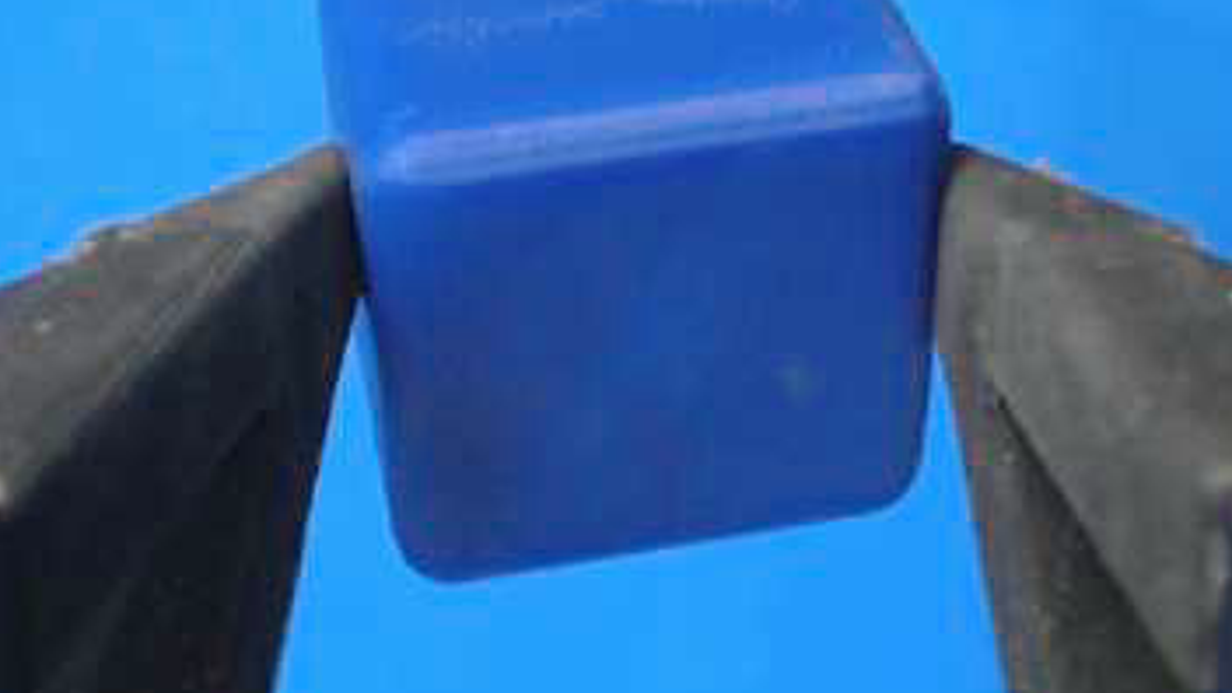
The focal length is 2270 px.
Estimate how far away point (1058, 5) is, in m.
0.422
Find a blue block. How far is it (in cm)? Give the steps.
Location: (628, 197)
Endpoints: (363, 245), (942, 161)
Span in pixels = √((942 - 363)² + (245 - 161)²) = 585 px
Real span ≈ 3.6 cm
Distance = focal length · real span / span in pixels = 2270 · 3.6 / 585 = 14.0 cm
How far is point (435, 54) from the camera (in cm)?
14.4
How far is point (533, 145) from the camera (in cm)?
13.6
